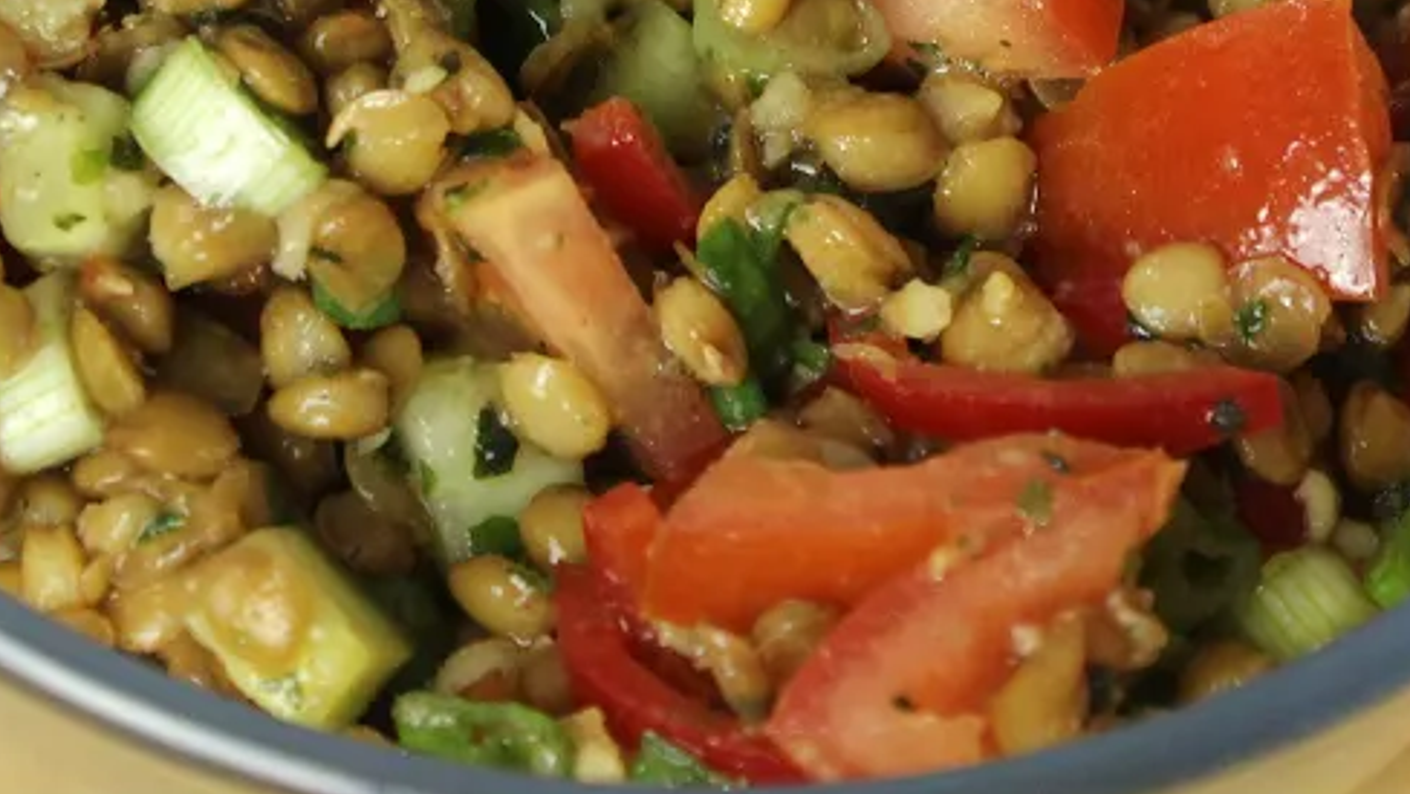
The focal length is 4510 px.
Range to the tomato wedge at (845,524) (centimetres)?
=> 30.1
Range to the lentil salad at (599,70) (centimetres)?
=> 33.4
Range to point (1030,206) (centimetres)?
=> 33.0
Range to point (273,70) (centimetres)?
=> 31.5
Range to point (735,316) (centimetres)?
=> 31.6
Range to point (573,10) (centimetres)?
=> 33.3
